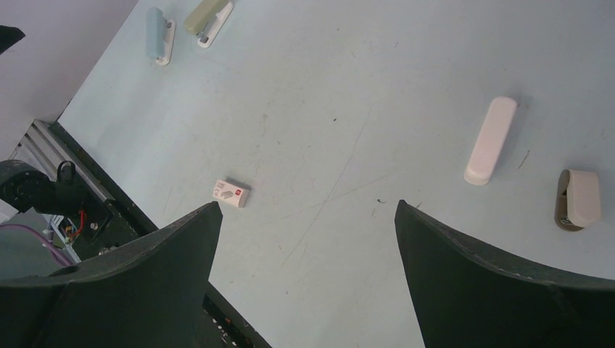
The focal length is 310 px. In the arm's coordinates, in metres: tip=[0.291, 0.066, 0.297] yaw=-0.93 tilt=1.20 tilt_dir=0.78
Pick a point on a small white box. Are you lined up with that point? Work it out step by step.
Small white box: pixel (229, 193)
Spot straight below the gripper: (384, 244)
Gap right in the image ≈ -0.230 m
Gap up in the image ≈ 0.081 m
Image right, in the arm's axes = (cos(yaw), sin(yaw)) = (cos(-0.93), sin(-0.93)) = (0.598, -0.802)
Image up, in the arm's axes = (-sin(yaw), cos(yaw)) = (0.802, 0.598)
Move = gap right × image right + gap up × image up = -0.230 × (0.598, -0.802) + 0.081 × (0.802, 0.598) = (-0.073, 0.233) m
New position = tip + move = (0.291, 0.066) + (-0.073, 0.233) = (0.218, 0.299) m
Length of the move = √((-0.073)² + 0.233²) = 0.244 m
Lined up (within 0.02 m)? 0.244 ≥ 0.02, so no
